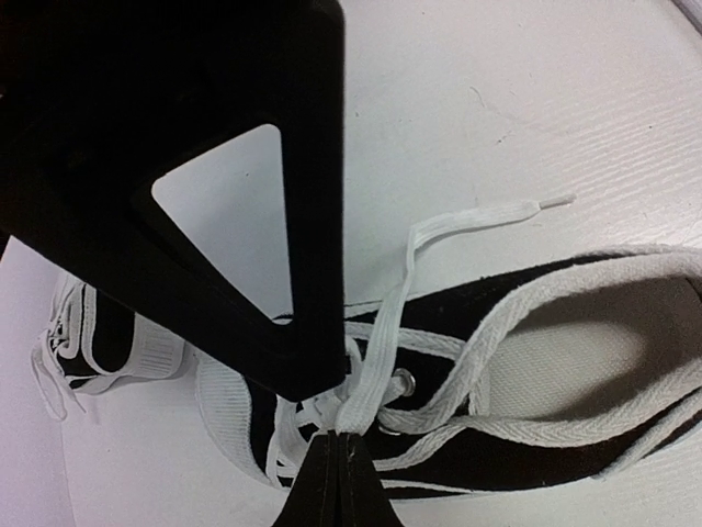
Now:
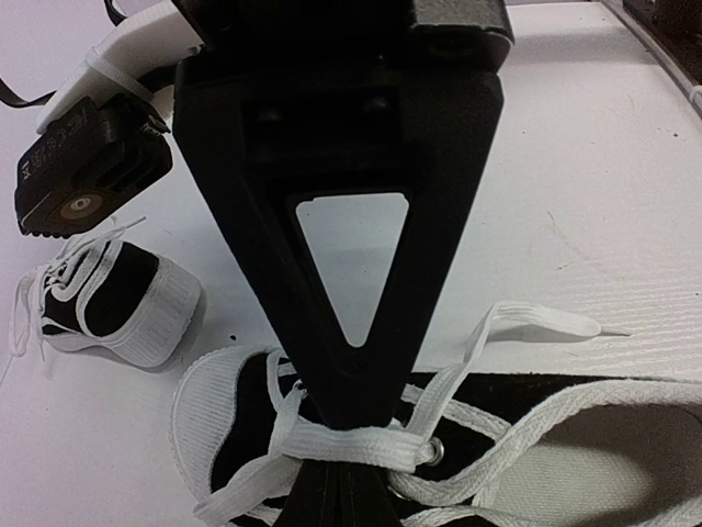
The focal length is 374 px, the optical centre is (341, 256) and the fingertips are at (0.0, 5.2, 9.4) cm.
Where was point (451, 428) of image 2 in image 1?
[414, 357]
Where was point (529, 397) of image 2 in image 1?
[477, 310]
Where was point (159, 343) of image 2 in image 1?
[167, 352]
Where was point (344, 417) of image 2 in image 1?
[303, 390]
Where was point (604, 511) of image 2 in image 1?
[604, 380]
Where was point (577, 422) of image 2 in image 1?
[539, 315]
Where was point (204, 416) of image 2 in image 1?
[226, 405]
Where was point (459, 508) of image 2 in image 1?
[450, 426]
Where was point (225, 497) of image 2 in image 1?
[271, 468]
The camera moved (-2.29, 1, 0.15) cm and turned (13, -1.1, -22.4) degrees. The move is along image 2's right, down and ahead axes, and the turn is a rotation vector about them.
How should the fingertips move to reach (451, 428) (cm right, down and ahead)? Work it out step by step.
In image 1: (414, 357)
Lens distortion: too large to triangulate
Estimated depth ≈ 8.8 cm
Right of the camera ≈ 2.9 cm
Down from the camera ≈ 4.5 cm
Offset = (right, down, depth) − fingertips = (2.9, 4.5, 8.8) − (0.0, 5.2, 9.4) = (2.9, -0.7, -0.6) cm
Between the fingers? maybe
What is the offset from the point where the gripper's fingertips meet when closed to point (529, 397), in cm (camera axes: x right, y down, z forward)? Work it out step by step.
In image 1: (477, 310)
Lens distortion: too large to triangulate
Estimated depth ≈ 8.2 cm
Right of the camera ≈ 4.7 cm
Down from the camera ≈ 3.6 cm
Offset = (right, down, depth) − fingertips = (4.7, 3.6, 8.2) − (0.0, 5.2, 9.4) = (4.7, -1.6, -1.2) cm
Between the fingers? no
